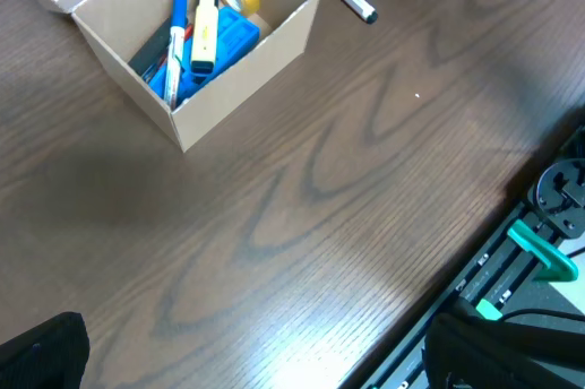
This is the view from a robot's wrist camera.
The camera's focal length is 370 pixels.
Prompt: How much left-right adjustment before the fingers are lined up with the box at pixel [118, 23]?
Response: Left 14 cm

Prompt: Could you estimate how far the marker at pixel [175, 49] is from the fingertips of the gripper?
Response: 36 cm

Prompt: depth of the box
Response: 38 cm

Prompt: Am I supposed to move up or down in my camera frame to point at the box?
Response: Up

